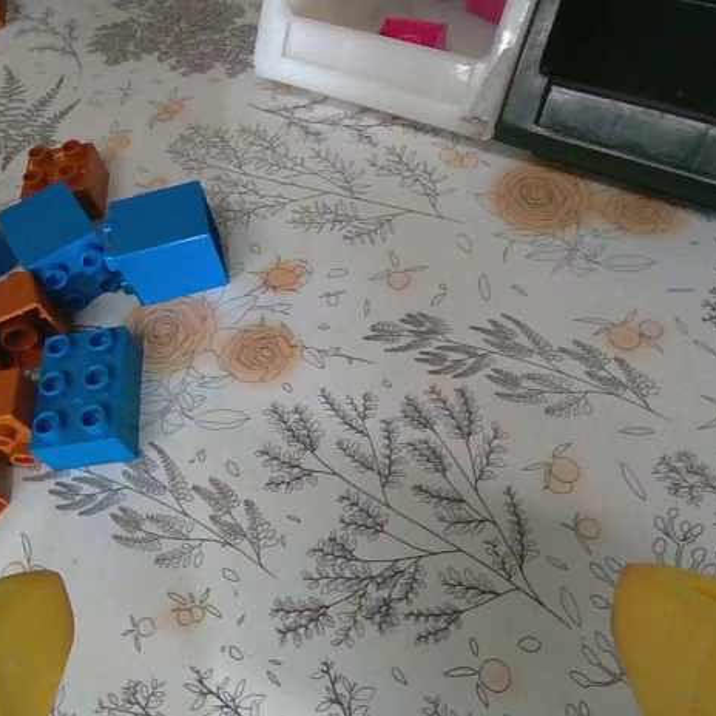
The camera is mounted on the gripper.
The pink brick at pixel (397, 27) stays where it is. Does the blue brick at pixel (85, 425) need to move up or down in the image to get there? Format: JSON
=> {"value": "up"}
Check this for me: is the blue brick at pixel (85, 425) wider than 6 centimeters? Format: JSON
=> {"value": false}
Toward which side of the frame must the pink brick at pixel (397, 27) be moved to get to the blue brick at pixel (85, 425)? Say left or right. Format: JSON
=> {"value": "left"}
